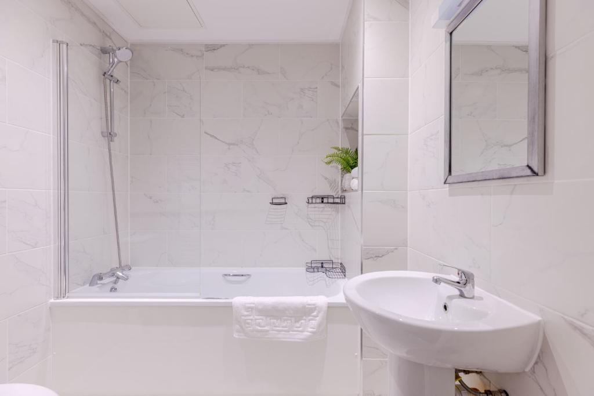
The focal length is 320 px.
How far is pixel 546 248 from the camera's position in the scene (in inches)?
33.4

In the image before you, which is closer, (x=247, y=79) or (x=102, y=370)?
(x=102, y=370)

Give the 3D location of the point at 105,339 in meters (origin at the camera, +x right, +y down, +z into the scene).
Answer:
(-1.10, 0.81, 1.85)

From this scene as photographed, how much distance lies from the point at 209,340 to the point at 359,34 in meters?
2.02

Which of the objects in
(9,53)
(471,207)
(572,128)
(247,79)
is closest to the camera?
(572,128)

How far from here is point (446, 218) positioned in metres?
1.39

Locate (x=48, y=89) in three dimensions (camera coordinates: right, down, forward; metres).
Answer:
(-1.42, -0.62, 1.83)

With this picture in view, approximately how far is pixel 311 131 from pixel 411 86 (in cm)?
108

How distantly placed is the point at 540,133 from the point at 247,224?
222 centimetres

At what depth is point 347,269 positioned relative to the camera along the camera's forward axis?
241 centimetres

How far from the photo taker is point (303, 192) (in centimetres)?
276

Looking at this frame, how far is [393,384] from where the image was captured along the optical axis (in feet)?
3.58

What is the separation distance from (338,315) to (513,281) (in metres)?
1.05

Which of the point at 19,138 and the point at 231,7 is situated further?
the point at 231,7

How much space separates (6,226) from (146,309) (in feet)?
2.61

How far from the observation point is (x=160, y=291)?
195 cm

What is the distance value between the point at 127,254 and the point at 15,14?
4.89ft

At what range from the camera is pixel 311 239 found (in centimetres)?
277

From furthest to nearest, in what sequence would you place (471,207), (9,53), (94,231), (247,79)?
(247,79), (94,231), (9,53), (471,207)

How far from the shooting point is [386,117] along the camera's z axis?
72.7 inches

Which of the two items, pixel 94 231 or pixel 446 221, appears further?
pixel 94 231

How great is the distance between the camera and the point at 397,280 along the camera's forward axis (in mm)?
1319

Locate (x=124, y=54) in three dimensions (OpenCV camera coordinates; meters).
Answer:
(-1.18, -0.98, 2.20)
